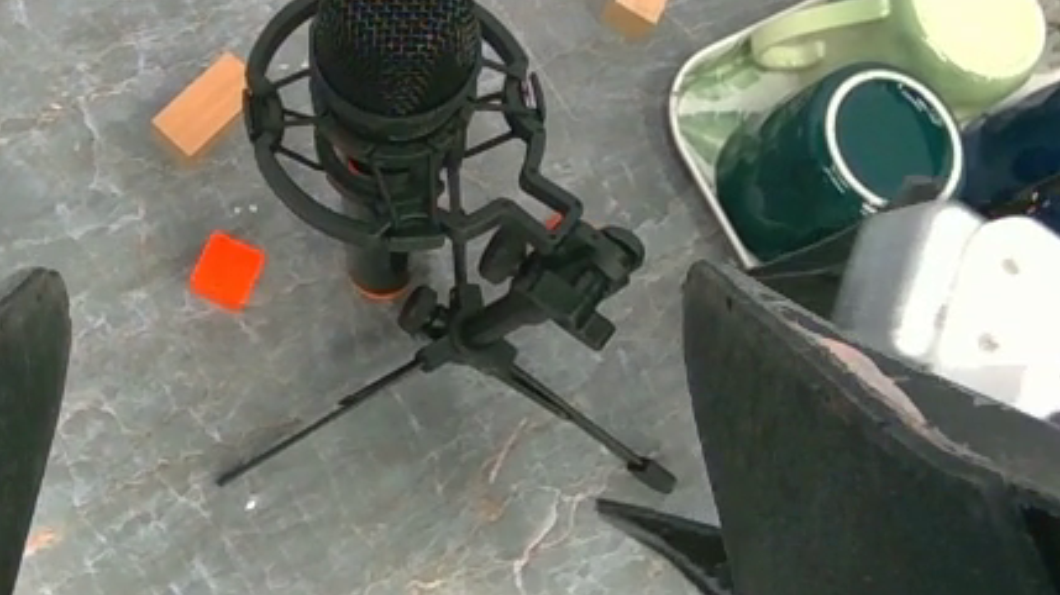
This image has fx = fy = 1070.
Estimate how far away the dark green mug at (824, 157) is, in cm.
48.5
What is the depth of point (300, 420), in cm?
47.5
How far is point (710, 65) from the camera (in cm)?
56.8
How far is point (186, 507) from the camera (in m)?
0.454
